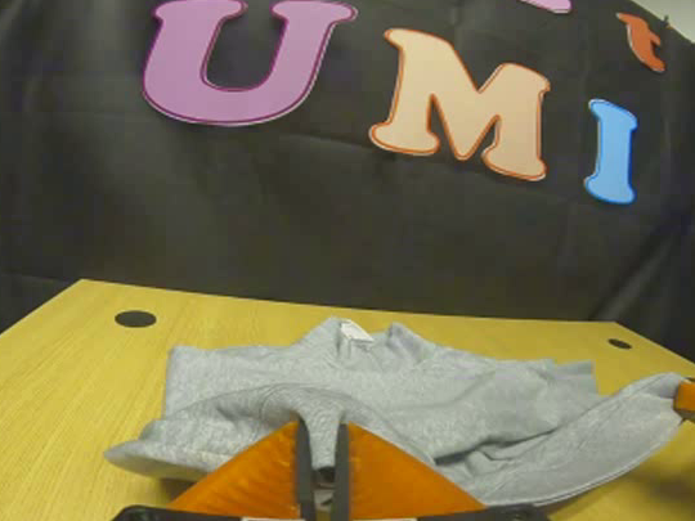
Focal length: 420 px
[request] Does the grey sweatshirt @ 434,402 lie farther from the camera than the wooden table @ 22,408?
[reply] Yes.
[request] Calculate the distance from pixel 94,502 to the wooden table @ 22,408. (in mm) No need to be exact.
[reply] 131 mm.
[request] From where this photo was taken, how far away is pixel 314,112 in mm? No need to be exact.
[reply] 559 mm.
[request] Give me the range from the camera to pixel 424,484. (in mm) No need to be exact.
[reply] 92 mm.
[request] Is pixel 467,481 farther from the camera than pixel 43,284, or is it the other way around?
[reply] Pixel 43,284.
